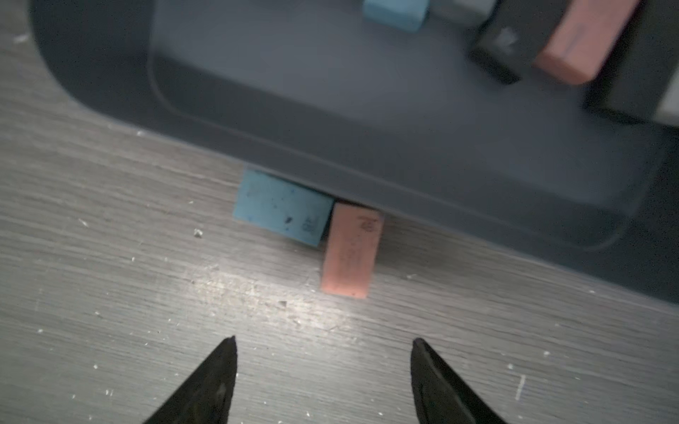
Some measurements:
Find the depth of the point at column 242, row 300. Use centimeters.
13.3 cm
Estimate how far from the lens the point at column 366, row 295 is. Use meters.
0.123 m
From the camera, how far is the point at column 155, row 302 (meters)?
0.133 m
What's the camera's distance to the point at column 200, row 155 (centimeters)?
12.0 cm
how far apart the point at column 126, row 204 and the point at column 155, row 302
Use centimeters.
5.2 cm
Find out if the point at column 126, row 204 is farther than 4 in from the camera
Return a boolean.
True
